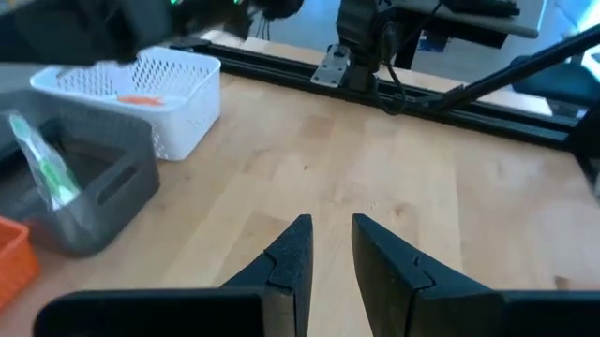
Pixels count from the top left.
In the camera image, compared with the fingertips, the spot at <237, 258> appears lower.
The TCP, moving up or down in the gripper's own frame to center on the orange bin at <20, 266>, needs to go 11 cm down.
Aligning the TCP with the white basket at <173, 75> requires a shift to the left.
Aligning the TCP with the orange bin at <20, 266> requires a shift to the left.
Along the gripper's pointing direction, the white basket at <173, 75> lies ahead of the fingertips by 39 cm.
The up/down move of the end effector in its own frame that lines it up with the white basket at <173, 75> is 4 cm up.
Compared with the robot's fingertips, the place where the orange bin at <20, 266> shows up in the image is lower.
